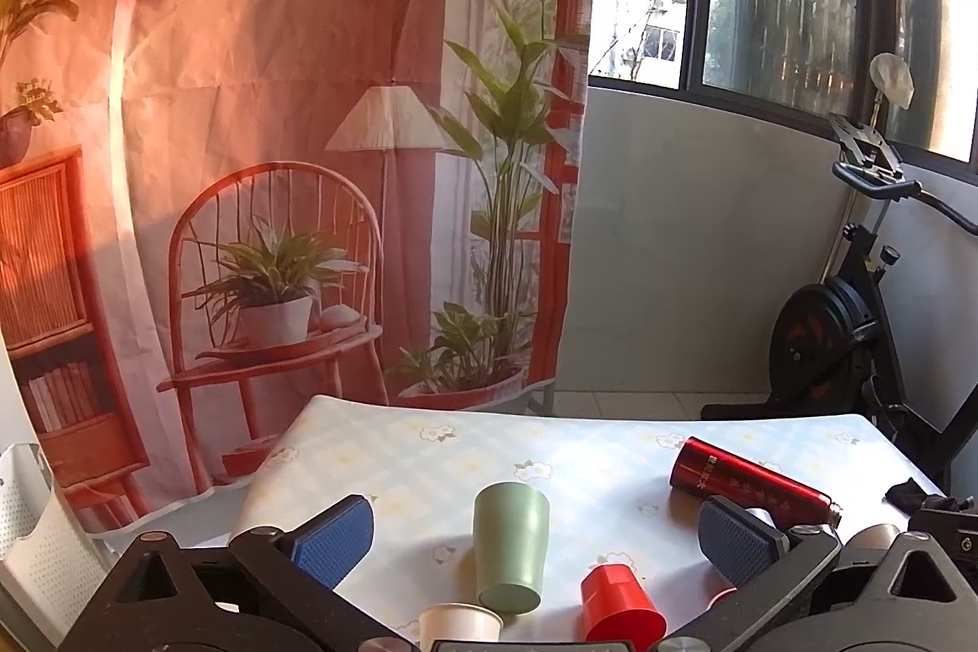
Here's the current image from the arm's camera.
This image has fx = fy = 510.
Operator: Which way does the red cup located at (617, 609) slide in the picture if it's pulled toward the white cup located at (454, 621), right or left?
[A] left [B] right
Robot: A
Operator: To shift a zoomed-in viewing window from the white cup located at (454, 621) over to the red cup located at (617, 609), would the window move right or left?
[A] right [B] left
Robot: A
